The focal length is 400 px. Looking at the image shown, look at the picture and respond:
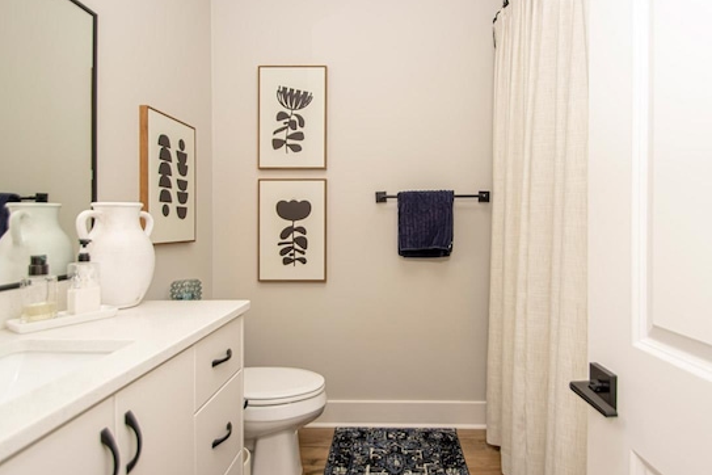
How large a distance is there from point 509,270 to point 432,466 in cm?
98

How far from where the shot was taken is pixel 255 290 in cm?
228

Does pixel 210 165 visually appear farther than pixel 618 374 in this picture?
Yes

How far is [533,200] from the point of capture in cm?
150

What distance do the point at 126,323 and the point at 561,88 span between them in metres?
1.53

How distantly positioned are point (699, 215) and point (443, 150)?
175 centimetres

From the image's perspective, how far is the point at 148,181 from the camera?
1.61 meters

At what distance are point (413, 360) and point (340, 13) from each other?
1960 mm

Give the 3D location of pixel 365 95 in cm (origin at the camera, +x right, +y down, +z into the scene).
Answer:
(5, -79, 218)

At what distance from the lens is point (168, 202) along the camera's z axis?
1776mm

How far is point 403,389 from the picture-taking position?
7.39ft

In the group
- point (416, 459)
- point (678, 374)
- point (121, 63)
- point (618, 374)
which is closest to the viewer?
point (678, 374)

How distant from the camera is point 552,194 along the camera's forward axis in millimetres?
1434

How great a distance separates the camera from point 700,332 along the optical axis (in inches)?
18.8

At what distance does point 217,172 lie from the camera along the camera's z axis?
2267 mm

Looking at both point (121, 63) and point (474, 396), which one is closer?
point (121, 63)

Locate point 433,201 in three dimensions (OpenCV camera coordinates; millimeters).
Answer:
(409, -191, 2067)

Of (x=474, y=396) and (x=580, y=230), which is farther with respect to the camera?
(x=474, y=396)

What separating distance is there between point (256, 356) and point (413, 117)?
1.59m

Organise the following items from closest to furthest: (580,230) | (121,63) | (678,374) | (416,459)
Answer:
(678,374)
(580,230)
(121,63)
(416,459)

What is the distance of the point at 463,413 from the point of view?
7.28ft

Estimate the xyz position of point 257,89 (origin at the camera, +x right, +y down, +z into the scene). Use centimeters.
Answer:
(-54, -82, 221)

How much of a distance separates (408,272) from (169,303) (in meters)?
1.24
